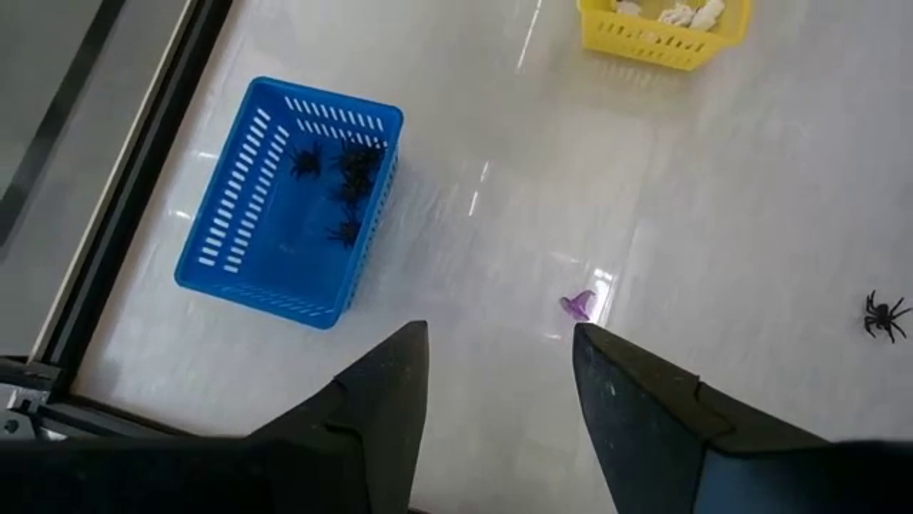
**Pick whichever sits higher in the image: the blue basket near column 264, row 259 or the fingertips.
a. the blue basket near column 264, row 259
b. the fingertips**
a

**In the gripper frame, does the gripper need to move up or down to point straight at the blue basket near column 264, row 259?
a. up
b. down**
b

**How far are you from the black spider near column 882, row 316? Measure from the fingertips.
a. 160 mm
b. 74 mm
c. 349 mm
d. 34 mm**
c

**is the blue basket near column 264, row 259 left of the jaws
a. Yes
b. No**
a

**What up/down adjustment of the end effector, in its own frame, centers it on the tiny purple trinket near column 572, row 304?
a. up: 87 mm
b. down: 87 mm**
b

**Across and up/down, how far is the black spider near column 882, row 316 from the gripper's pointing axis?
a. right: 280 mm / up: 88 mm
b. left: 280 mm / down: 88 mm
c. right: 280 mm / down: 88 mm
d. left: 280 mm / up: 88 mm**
c

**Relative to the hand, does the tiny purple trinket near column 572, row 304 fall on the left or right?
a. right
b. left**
a

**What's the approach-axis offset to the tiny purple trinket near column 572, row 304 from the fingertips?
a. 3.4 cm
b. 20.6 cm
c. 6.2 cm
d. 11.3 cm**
b

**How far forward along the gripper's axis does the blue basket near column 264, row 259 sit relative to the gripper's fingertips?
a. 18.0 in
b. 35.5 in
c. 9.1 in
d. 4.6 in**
c

